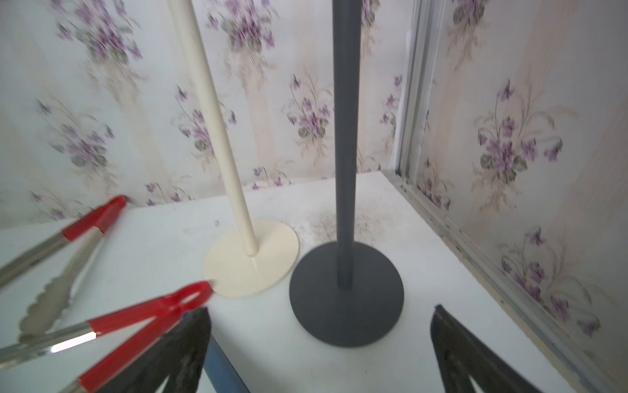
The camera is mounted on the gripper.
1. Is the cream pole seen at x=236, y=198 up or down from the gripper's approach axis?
down
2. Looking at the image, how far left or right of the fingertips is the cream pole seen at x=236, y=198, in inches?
left 4.1
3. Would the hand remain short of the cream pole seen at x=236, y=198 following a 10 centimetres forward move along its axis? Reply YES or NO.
YES.
